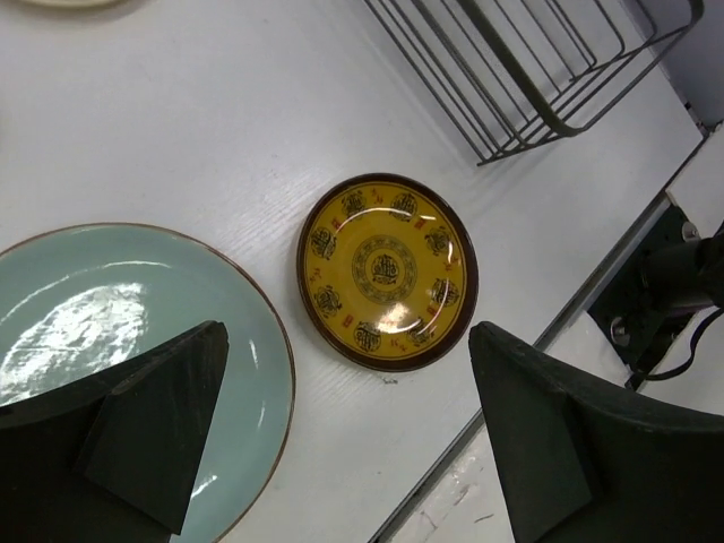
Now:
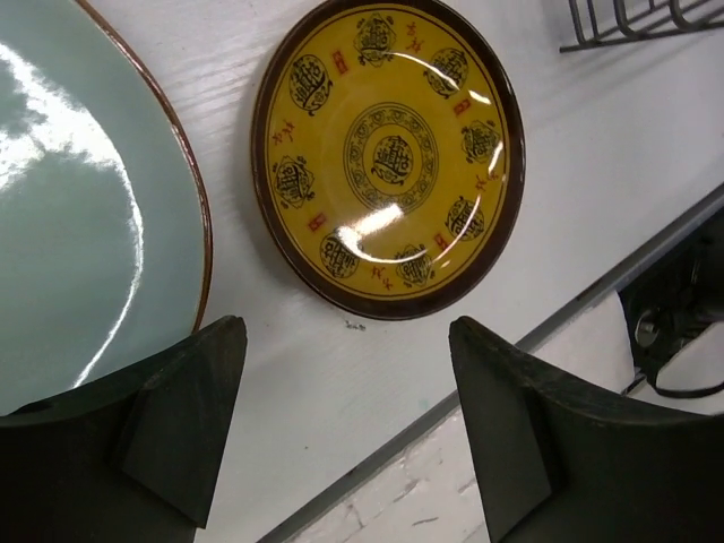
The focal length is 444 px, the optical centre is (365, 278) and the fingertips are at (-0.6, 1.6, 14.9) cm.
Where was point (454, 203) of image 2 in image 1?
[433, 284]
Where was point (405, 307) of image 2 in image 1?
[419, 360]
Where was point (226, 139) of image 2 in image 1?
[283, 286]
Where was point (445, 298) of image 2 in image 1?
[444, 347]
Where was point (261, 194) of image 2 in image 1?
[311, 313]
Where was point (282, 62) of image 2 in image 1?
[305, 239]
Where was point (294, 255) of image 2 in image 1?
[338, 344]
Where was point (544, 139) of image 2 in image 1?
[483, 225]
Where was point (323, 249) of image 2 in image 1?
[355, 336]
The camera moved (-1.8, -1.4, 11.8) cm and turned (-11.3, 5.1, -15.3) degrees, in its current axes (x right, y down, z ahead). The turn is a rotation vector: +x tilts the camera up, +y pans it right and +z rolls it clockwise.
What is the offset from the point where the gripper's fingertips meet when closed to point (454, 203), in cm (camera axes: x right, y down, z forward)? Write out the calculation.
Same point in image 1: (433, 284)
Lens distortion: small
Corrected for the turn = (433, 284) rotated by (11.3, -5.1, 15.3) degrees = (402, 210)
Shift in x = 402 − 454 = -52 px
Pixels from centre = 402 − 365 = 37 px
Depth = (focal length × move right − pixels from centre × move ahead) / shift = (444 × (-1.8) − 37 × 11.8) / (-52) = (-799.2 − 436.6) / (-52) = -1235.8 / (-52) = 23.8 cm
Right of the camera = (x − centre x) × depth / focal length = (454 − 365) × 23.8 / 444 = 4.8 cm
Down from the camera = (y − centre y) × depth / focal length = (203 − 278) × 23.8 / 444 = -4.0 cm
Offset = (right, down, depth) − fingertips = (4.8, -4.0, 23.8) − (-0.6, 1.6, 14.9) = (5.4, -5.6, 8.9) cm
Would closing now pinch that exact spot? no
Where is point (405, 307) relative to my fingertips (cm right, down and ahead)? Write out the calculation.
Same point in image 1: (419, 360)
Lens distortion: small
Corrected for the turn = (419, 360) rotated by (11.3, -5.1, 15.3) degrees = (367, 278)
Shift in x = 367 − 405 = -38 px
Pixels from centre = 367 − 365 = 2 px
Depth = (focal length × move right − pixels from centre × move ahead) / shift = (444 × (-1.8) − 2 × 11.8) / (-38) = (-799.2 − 23.6) / (-38) = -822.8 / (-38) = 21.7 cm
Right of the camera = (x − centre x) × depth / focal length = (405 − 365) × 21.7 / 444 = 2.0 cm
Down from the camera = (y − centre y) × depth / focal length = (307 − 278) × 21.7 / 444 = 1.4 cm
Offset = (right, down, depth) − fingertips = (2.0, 1.4, 21.7) − (-0.6, 1.6, 14.9) = (2.6, -0.2, 6.8) cm
Would closing now pinch that exact spot? no
